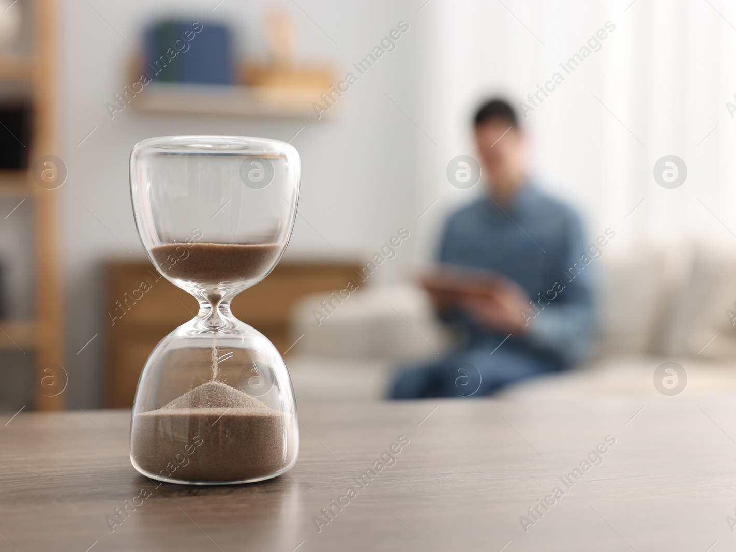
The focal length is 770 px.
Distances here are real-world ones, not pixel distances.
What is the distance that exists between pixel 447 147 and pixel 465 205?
39.0 inches

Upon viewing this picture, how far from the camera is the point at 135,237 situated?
3235 millimetres

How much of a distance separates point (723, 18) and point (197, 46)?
1.97 metres

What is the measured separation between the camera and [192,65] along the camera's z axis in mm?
3140

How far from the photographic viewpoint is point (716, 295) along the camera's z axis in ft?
6.87

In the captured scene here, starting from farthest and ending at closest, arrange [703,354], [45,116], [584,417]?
[45,116] > [703,354] > [584,417]

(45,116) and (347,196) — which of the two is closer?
(45,116)

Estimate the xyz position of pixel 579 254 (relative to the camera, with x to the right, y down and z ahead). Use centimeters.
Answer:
(62, -6, 228)

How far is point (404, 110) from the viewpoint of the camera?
3.58 metres

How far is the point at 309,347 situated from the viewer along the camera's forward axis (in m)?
2.63

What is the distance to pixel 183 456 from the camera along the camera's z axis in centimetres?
56

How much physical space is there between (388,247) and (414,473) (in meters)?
3.01

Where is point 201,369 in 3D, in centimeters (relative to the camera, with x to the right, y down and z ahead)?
(-12, 7, 57)

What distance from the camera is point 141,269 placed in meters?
2.90

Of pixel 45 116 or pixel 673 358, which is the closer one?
pixel 673 358

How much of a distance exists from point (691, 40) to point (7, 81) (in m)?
2.46

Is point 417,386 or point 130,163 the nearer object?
point 130,163

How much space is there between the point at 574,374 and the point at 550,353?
9cm

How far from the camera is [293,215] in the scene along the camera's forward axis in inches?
23.3

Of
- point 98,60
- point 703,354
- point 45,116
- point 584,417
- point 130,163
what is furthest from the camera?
point 98,60

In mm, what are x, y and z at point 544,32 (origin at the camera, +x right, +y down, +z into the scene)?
(740, -1019, 3230)

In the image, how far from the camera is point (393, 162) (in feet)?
11.8

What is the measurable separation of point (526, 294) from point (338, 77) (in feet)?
5.18
